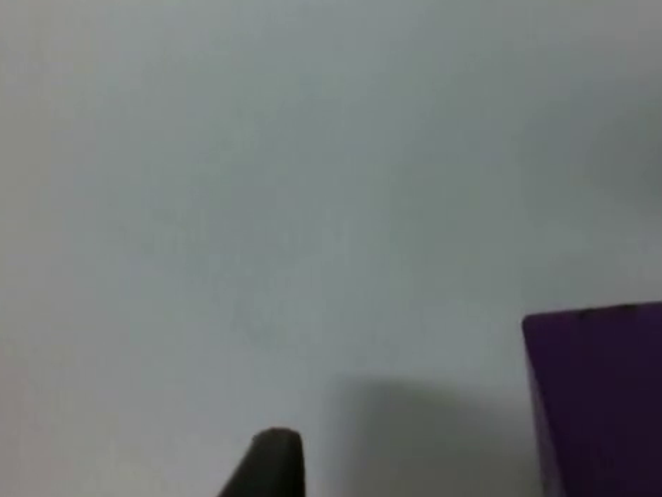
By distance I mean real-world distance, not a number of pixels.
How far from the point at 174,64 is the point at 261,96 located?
1.8 cm

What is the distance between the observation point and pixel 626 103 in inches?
6.15

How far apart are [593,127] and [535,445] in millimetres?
58

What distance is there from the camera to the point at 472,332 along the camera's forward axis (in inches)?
6.01

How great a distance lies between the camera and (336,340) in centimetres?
15.4

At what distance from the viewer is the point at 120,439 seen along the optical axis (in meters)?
0.156

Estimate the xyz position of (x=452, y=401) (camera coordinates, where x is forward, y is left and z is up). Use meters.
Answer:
(0.151, -0.021, -0.027)

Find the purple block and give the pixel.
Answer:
[648, 435]

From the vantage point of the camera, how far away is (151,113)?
0.162 metres

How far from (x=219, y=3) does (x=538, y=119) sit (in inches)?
2.49

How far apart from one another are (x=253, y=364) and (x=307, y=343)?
10 mm

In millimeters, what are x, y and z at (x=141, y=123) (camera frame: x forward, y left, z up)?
(162, 35, 23)

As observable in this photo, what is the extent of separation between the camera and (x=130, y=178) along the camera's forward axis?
0.161 metres

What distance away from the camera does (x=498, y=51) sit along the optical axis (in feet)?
0.520

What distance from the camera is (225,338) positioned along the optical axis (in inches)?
6.16
